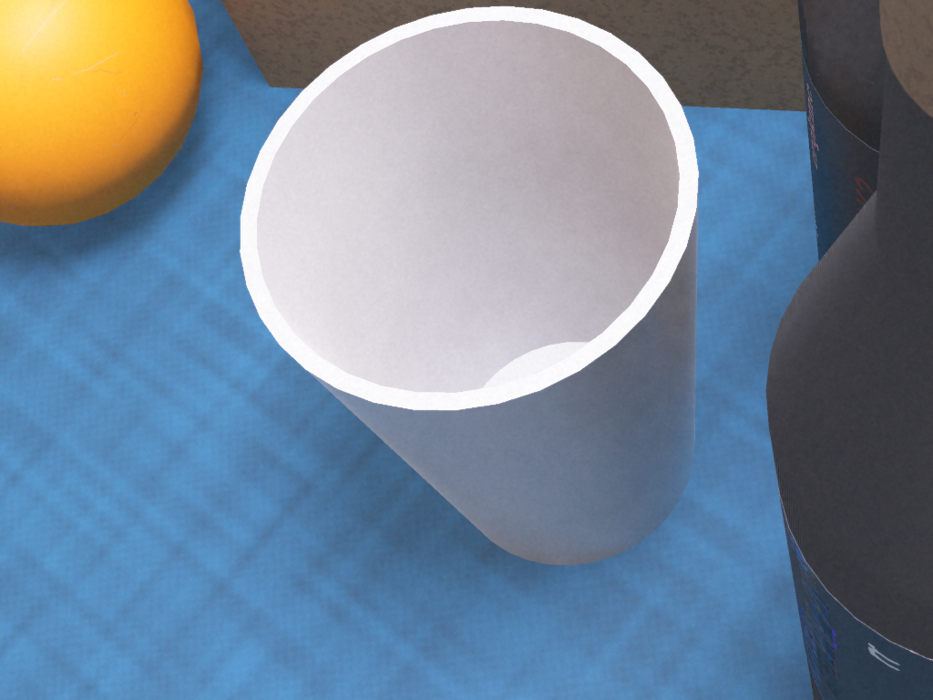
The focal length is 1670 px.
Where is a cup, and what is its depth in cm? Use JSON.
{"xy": [495, 269], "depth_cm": 35.3}
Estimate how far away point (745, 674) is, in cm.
33.9
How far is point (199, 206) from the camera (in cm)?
42.4
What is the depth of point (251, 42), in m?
0.419
